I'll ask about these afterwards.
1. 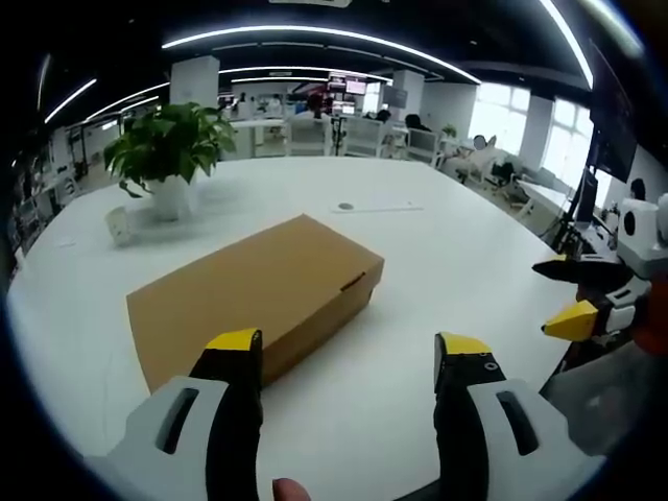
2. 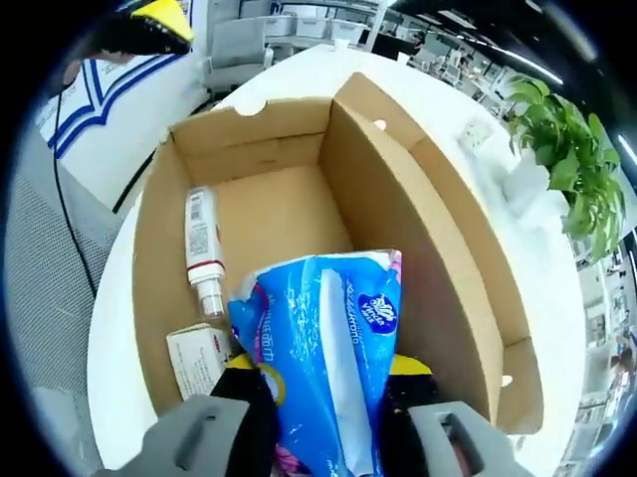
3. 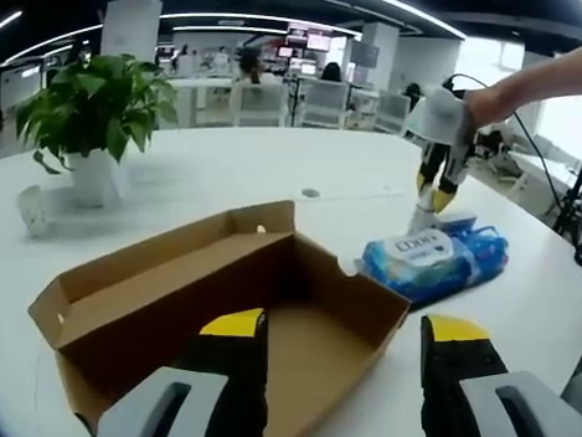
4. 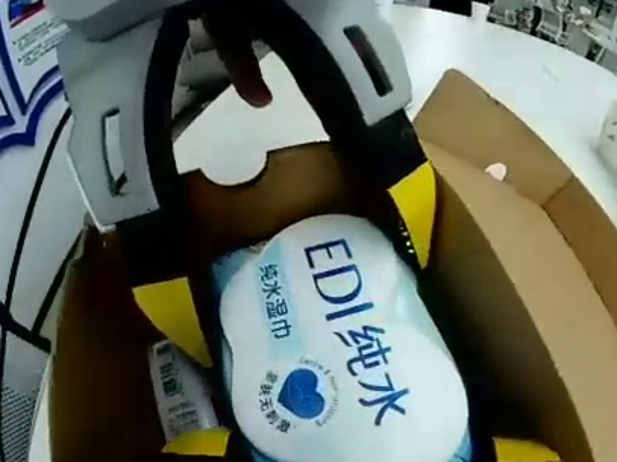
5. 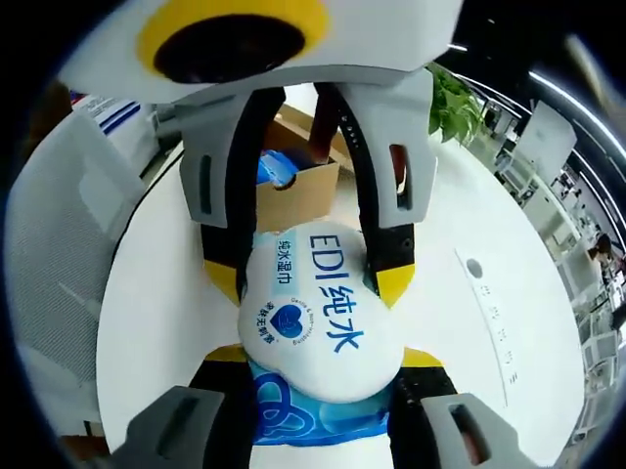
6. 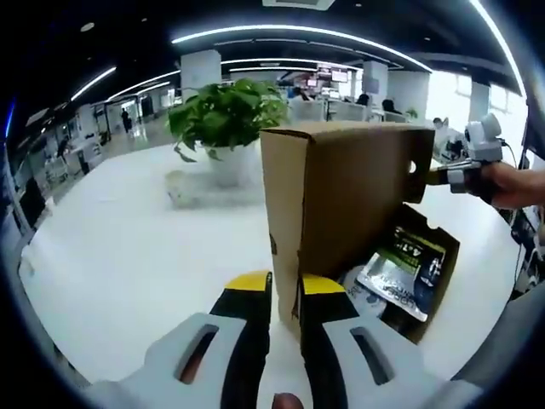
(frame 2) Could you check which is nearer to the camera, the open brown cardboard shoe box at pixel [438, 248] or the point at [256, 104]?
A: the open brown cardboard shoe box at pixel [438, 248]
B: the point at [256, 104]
A
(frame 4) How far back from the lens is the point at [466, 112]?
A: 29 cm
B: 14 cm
B
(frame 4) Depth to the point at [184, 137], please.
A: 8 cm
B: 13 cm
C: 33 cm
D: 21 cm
C
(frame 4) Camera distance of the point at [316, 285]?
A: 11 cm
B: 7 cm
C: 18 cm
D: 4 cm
A
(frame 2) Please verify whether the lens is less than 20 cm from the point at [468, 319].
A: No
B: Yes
B
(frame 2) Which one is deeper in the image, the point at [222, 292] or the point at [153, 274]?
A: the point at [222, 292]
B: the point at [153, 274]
A
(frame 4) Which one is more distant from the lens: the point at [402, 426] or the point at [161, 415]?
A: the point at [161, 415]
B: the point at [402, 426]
A
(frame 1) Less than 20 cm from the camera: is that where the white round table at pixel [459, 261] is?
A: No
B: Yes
A
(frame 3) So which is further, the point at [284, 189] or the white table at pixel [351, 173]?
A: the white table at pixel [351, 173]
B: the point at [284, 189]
A
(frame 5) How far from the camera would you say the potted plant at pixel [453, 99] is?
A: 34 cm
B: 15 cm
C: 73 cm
A
